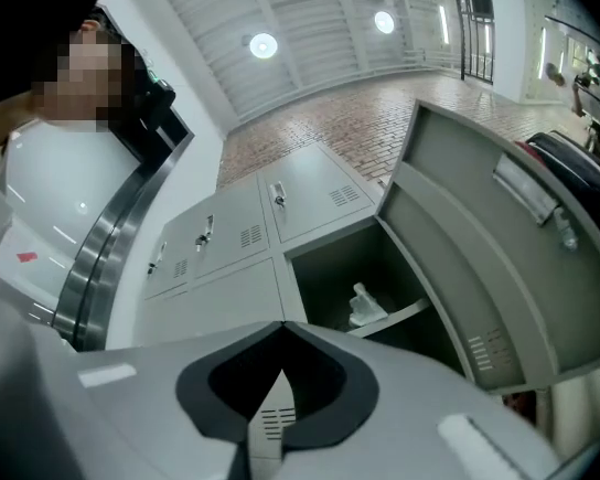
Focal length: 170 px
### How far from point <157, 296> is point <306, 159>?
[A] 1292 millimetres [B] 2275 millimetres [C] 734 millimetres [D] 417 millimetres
[C]

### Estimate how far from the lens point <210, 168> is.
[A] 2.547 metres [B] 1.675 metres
[B]

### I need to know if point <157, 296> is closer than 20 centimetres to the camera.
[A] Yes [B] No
[B]

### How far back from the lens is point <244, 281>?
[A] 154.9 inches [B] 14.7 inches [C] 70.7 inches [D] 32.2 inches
[B]

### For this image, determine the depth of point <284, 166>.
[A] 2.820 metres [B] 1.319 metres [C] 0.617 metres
[C]

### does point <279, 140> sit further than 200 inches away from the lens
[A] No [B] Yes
[A]

